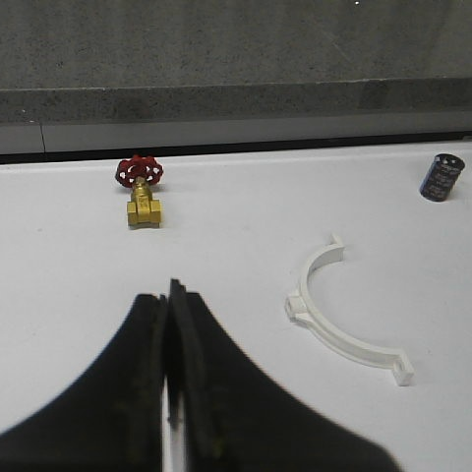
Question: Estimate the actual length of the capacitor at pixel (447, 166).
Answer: roughly 5.3 centimeters

